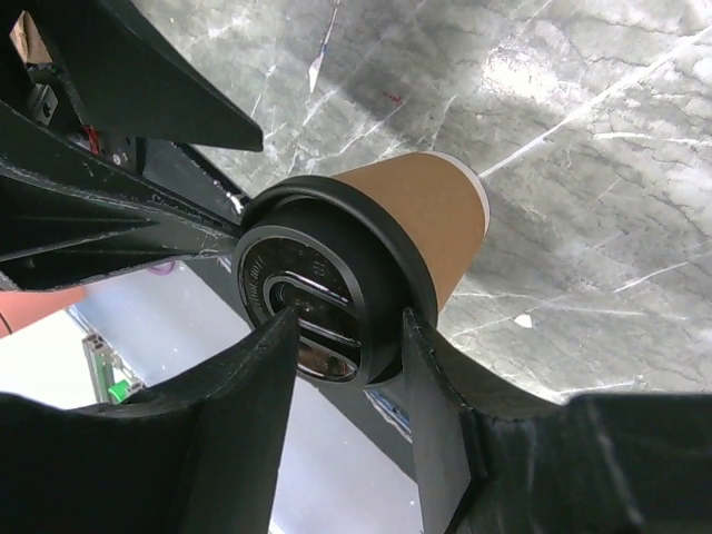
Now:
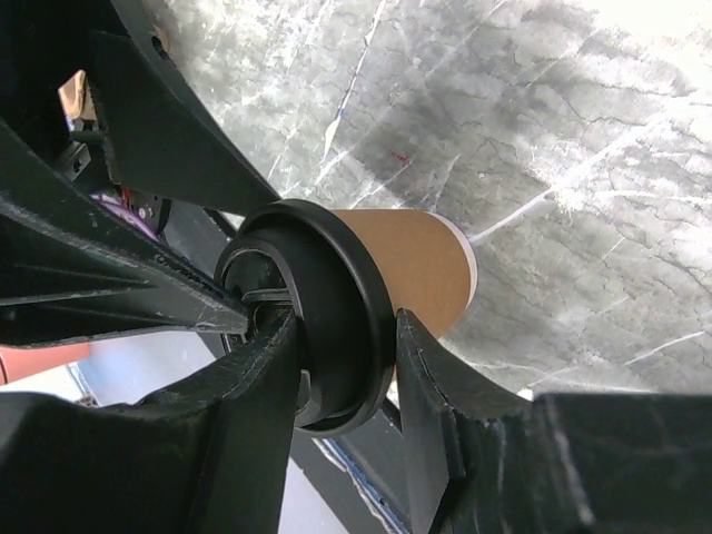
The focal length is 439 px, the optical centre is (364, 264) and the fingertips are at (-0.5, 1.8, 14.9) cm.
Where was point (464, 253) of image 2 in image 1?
[480, 199]
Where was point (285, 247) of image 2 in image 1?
[318, 234]
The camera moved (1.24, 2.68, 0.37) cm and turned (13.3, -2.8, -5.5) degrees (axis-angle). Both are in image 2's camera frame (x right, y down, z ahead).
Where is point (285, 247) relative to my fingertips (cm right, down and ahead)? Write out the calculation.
In image 1: (318, 234)
Lens distortion: small
Without the rotation = (318, 234) rotated by (-13.3, 2.8, 5.5) degrees = (337, 333)
Shift in y = 333 - 247 = 86 px
Pixels from centre = 333 - 264 = 69 px
Depth = (focal length · move down - pixels from centre · move ahead) / shift = (439 · 2.68 - 69 · 0.37) / 86 = (1176.52 - 25.53) / 86 = 1150.99 / 86 = 13.4 cm
Right of the camera = (x - centre x) · depth / focal length = (285 - 364) · 13.4 / 439 = -2.4 cm
Down from the camera = (y - centre y) · depth / focal length = (247 - 264) · 13.4 / 439 = -0.5 cm
From the fingertips = (right, down, depth) - fingertips = (-2.4, -0.5, 13.4) - (-0.5, 1.8, 14.9) = (-1.9, -2.3, -1.5) cm
Between the fingers? no
